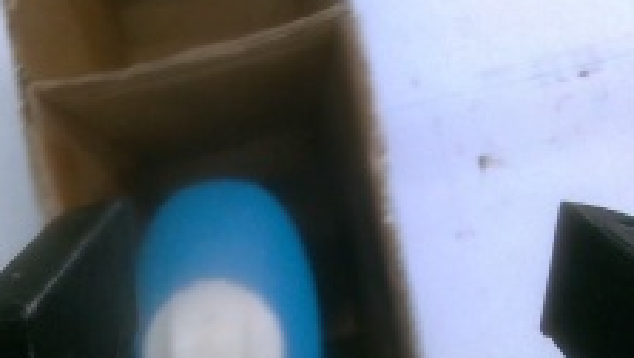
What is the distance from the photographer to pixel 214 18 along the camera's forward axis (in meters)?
0.35

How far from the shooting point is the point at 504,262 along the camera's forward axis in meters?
0.34

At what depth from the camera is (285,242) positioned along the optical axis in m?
0.17

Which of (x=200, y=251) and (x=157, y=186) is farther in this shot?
(x=157, y=186)

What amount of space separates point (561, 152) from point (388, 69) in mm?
106

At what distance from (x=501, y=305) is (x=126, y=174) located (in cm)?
20.7

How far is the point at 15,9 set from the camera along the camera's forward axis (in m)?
0.18

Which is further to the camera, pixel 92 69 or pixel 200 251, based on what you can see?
pixel 92 69

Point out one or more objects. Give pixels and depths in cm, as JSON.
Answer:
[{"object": "blue bottle", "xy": [228, 316], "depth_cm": 13.9}, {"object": "cardboard divider", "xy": [191, 55], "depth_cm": 18.4}]

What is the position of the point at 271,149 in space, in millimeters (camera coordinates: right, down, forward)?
(-25, -15, 327)

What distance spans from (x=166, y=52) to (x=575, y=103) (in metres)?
0.23

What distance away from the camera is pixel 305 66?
0.22 metres

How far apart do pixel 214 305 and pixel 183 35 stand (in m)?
0.24

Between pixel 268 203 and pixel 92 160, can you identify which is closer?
pixel 268 203

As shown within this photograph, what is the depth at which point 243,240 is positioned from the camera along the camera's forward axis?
164 millimetres

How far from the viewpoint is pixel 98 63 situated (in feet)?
0.87

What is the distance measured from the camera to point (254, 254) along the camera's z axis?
161 millimetres

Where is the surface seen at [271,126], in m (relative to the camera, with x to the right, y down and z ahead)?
(-0.022, -0.025, 0.298)
